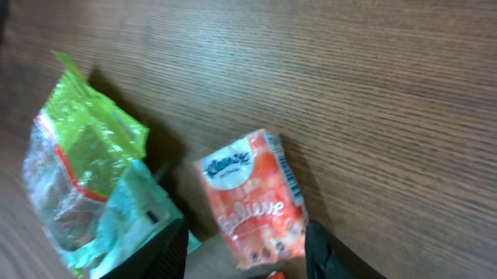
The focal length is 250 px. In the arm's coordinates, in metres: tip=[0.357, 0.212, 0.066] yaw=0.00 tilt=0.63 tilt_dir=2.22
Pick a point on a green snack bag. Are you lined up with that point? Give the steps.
Green snack bag: at (88, 139)
Where the gripper would land if it went straight down: (280, 207)
Offset right in the picture ≈ -0.165 m
Offset up in the picture ≈ 0.041 m
Picture right, in the arm's axes = (cos(yaw), sin(yaw)) = (cos(0.00), sin(0.00)) = (1.000, 0.000)
Picture up, in the arm's axes = (-sin(yaw), cos(yaw)) = (0.000, 1.000)
Move = offset right × picture right + offset up × picture up = -0.165 × (1.000, 0.000) + 0.041 × (0.000, 1.000) = (-0.165, 0.041) m
Target = tip + move = (0.357, 0.212) + (-0.165, 0.041) = (0.192, 0.253) m
Length of the move = √((-0.165)² + 0.041²) = 0.170 m
Lined up (within 0.02 m)? 0.170 ≥ 0.02, so no
